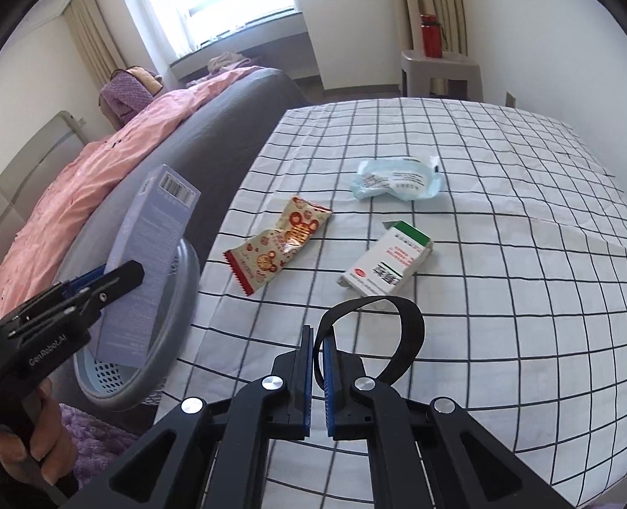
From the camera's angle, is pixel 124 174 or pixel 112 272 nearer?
pixel 112 272

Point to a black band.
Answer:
(405,336)

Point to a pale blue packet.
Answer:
(397,183)

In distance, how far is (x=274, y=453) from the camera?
0.494 feet

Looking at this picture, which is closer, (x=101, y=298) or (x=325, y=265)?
(x=101, y=298)

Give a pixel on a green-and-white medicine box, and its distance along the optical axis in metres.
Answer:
(389, 260), 0.200 metres

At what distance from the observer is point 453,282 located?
0.203 metres

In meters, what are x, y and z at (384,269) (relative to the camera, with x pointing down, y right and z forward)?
(0.011, 0.056, 0.197)

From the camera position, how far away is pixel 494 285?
0.189 meters

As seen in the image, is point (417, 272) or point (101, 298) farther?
point (417, 272)

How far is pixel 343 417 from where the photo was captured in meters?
0.063

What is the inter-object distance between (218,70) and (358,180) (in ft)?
7.204

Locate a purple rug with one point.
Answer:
(95, 440)

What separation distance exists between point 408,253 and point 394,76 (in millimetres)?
1893

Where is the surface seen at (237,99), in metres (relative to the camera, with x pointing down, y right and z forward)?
(-0.514, -0.253, 0.716)

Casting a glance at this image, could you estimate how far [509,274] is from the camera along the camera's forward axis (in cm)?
19.0

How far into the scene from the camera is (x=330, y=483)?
12.8 centimetres

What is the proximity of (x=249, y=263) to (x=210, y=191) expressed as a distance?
46.8 centimetres

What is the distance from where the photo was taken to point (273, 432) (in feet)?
0.203

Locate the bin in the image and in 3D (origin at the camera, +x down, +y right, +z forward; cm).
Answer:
[171,323], at (6.6, -14.0, 21.9)

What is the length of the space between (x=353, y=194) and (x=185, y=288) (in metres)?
0.211

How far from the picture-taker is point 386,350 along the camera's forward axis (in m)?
0.185

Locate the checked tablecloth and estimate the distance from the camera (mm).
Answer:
[506, 239], 210 mm
